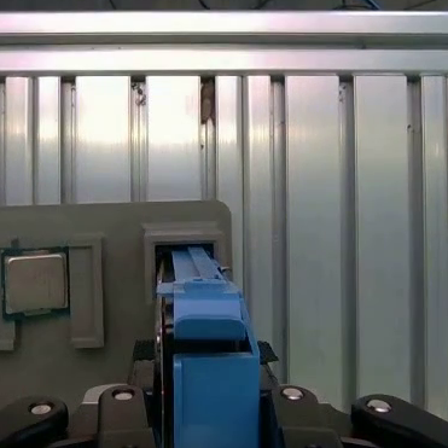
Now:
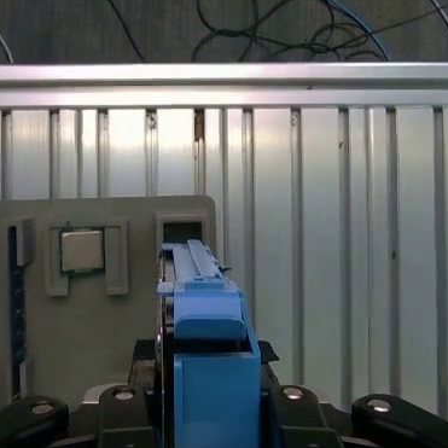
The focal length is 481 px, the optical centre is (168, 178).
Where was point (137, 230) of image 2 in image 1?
[116, 253]
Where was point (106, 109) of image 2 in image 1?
[74, 76]
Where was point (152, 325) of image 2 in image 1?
hidden
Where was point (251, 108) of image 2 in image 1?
[282, 75]
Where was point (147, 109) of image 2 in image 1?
[133, 76]
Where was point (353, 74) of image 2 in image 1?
[427, 27]
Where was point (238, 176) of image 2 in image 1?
[264, 174]
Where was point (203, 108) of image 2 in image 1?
[213, 75]
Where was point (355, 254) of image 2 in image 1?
[430, 284]
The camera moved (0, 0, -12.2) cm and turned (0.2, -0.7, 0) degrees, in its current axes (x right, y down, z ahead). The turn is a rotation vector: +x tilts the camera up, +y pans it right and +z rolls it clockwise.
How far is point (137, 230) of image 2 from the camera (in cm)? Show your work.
In image 1: (116, 253)
Lens distortion: small
Corrected for the turn = (116, 253) rotated by (-0.2, 0.7, 0) degrees = (122, 255)
Disparity in y = 255 - 230 = 25 px
Pixels from centre = 255 - 178 = 77 px
Depth = (focal length * move down - pixels from centre * move ahead) / disparity = (481 * 0 - 77 * (-12.2)) / 25 = (0 - (-939.4)) / 25 = 939.4 / 25 = 37.6 cm
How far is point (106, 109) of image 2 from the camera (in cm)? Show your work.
In image 1: (74, 76)
Lens distortion: small
Corrected for the turn = (74, 76) rotated by (-0.2, 0.7, 0) degrees = (80, 78)
Disparity in y = 78 - 109 = -31 px
Pixels from centre = 78 - 178 = -100 px
Depth = (focal length * move down - pixels from centre * move ahead) / disparity = (481 * 0 - (-100) * (-12.2)) / (-31) = (0 - 1220) / (-31) = -1220 / (-31) = 39.4 cm
